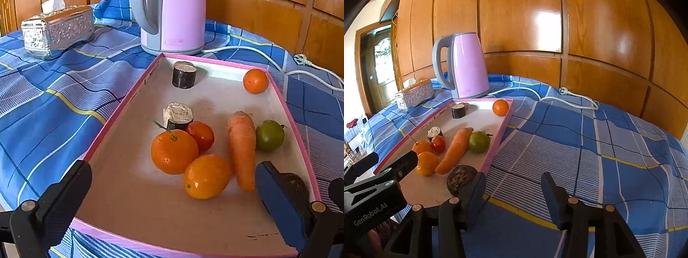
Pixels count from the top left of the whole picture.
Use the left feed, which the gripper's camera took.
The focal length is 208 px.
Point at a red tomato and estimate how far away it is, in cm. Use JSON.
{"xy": [202, 135], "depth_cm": 19.0}
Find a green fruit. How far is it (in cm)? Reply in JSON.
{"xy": [270, 135], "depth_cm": 19.1}
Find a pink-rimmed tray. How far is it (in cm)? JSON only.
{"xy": [123, 106], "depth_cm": 21.6}
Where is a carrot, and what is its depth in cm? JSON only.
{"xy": [242, 147], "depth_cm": 17.6}
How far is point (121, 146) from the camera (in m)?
0.193
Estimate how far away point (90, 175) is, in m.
0.104
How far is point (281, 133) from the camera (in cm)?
19.3
